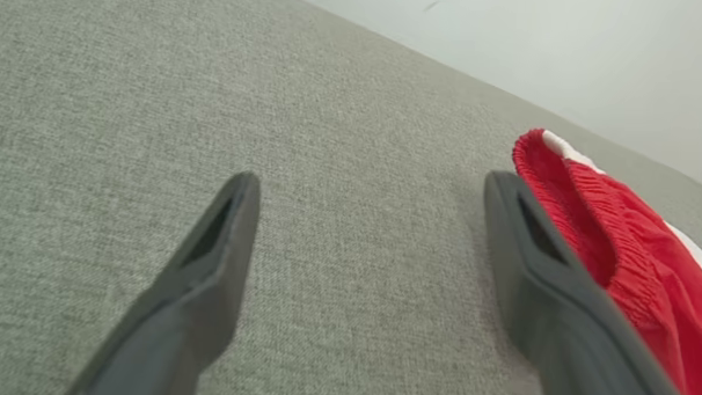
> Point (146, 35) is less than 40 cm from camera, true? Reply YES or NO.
YES
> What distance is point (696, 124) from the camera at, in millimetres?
799 mm
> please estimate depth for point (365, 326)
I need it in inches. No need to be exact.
8 in
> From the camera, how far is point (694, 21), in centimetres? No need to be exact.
68 cm
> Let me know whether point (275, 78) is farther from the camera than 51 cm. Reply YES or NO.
NO
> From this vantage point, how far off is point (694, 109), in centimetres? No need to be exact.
78 cm
